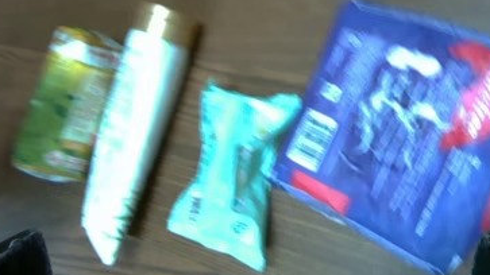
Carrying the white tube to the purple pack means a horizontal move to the right in the frame.
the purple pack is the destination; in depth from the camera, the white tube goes closer
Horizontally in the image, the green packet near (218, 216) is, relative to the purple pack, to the left.
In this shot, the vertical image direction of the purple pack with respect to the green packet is up.
